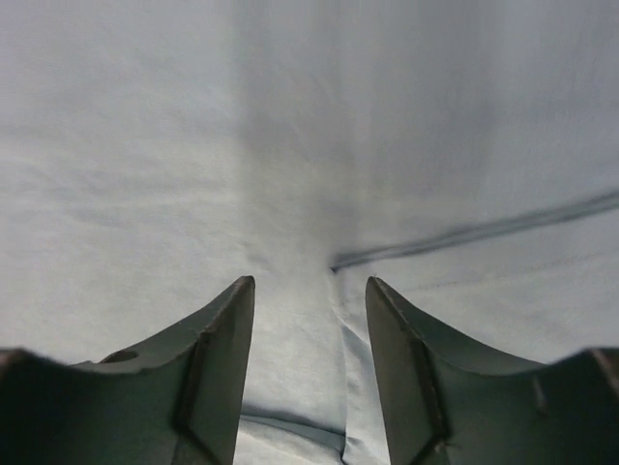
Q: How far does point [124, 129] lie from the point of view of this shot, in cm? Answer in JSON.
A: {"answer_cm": 18.4}
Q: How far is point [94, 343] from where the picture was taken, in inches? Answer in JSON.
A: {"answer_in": 9.4}
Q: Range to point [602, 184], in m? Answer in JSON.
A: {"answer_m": 0.145}
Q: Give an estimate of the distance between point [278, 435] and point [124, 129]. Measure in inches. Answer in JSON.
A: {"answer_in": 7.5}
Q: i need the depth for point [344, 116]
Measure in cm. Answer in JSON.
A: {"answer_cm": 15.9}
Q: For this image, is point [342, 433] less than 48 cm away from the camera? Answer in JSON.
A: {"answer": true}
